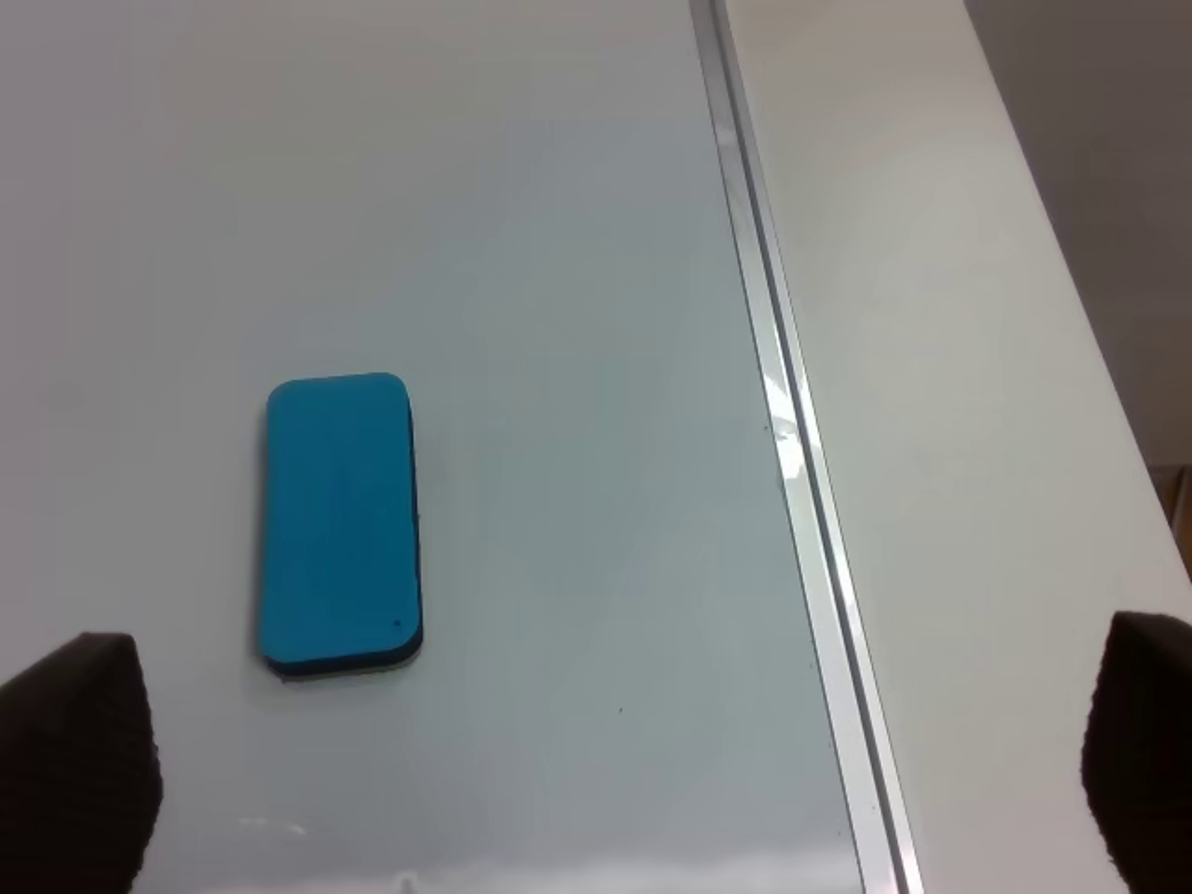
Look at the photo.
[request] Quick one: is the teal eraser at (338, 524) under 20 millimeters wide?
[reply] no
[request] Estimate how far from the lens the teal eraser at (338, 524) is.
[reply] about 382 millimeters
